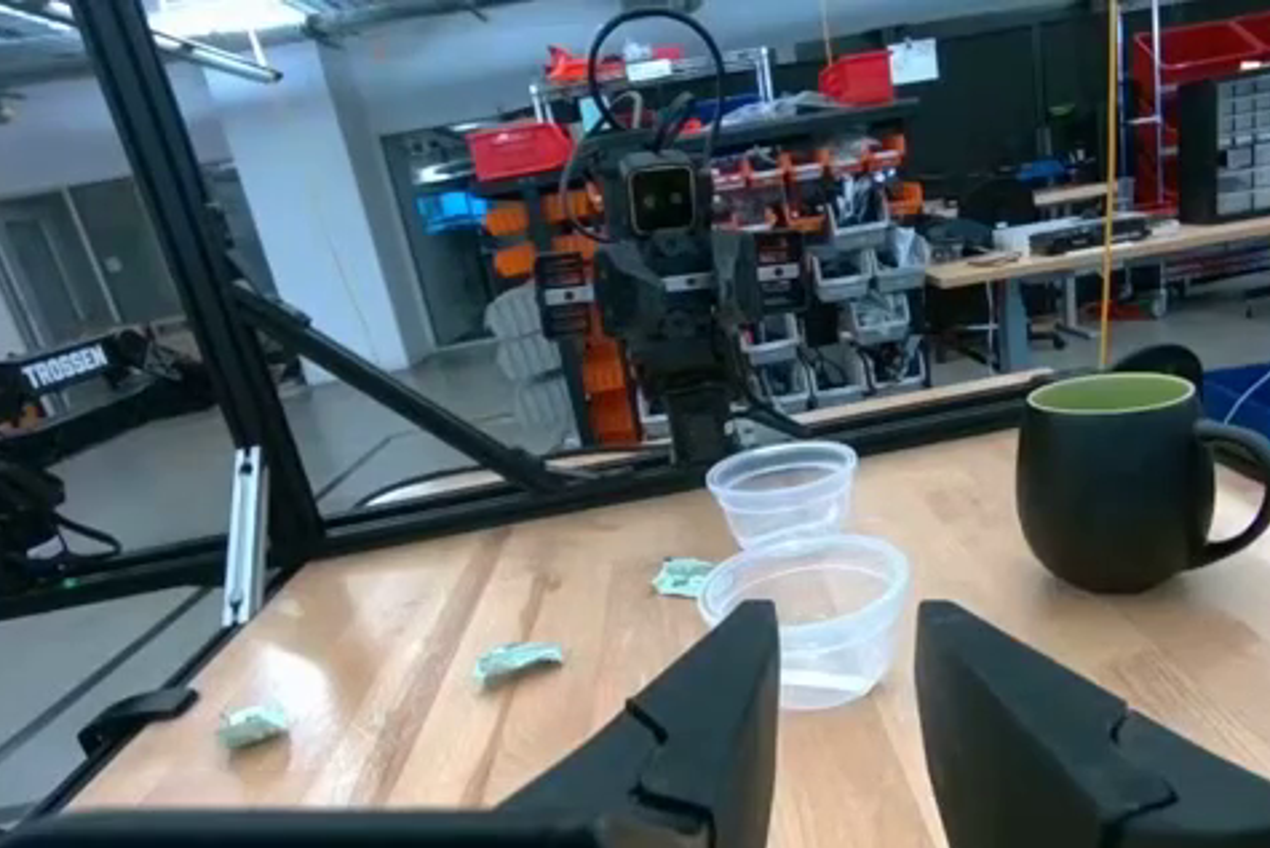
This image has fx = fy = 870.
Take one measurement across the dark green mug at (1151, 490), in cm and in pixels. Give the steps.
Physical size: about 12.1 cm
Opposite edges: (1151, 373), (1151, 587)
Size in pixels = 587 - 373 = 214 px
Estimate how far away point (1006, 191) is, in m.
3.738
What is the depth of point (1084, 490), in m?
0.441
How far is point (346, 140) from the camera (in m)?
5.004
